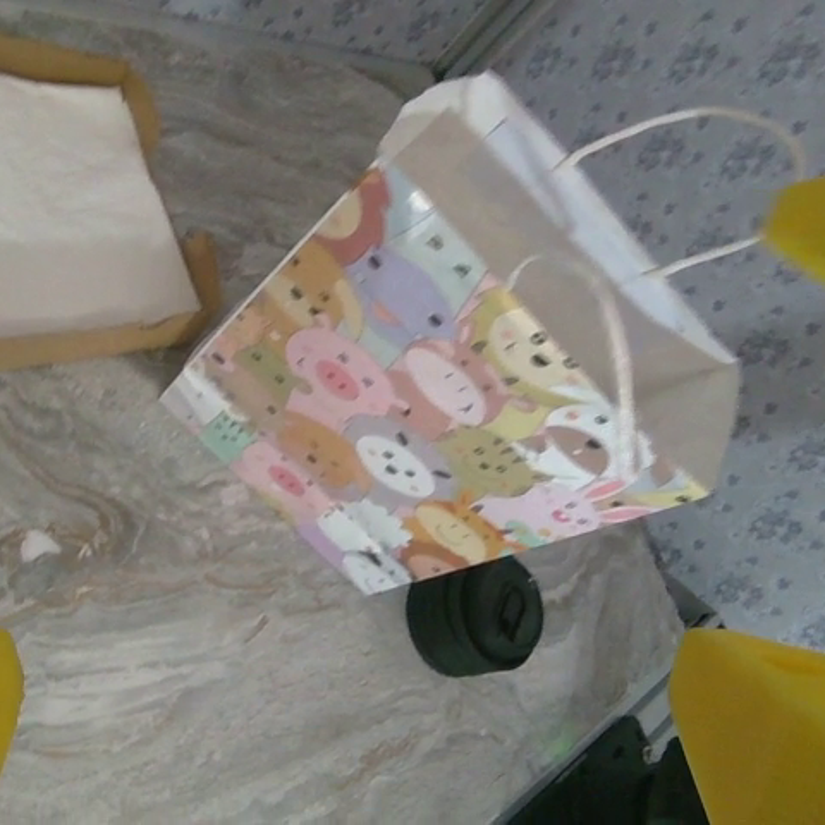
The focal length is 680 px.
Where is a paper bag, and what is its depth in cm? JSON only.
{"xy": [461, 382], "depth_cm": 31.2}
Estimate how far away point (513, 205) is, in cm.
36.6
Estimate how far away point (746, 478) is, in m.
0.70
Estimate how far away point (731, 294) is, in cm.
68.4
